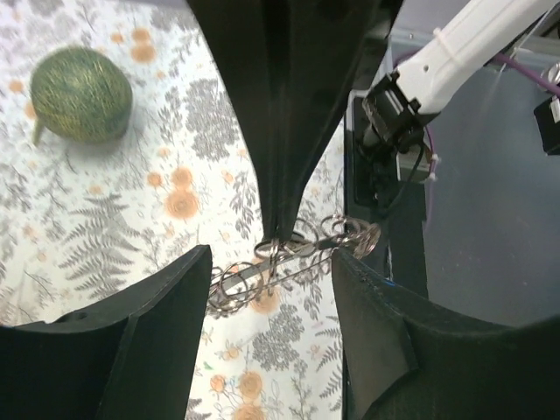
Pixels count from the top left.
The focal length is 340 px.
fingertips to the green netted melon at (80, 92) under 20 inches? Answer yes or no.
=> Yes
